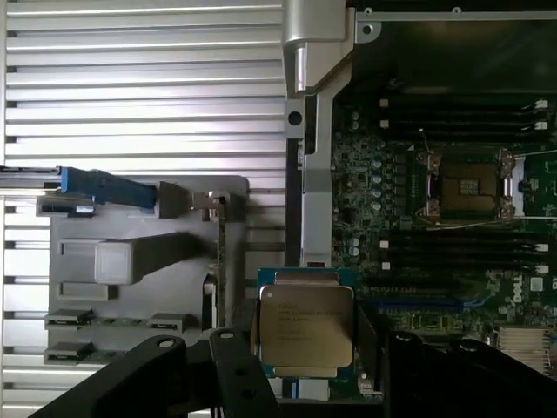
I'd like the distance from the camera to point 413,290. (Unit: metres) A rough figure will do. ~0.34m
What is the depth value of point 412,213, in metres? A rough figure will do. ~0.34m
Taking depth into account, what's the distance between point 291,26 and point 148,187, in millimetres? ~200mm
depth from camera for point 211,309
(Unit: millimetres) ~291mm
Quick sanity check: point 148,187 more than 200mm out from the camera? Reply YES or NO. YES
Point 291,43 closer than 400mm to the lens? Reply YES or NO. YES
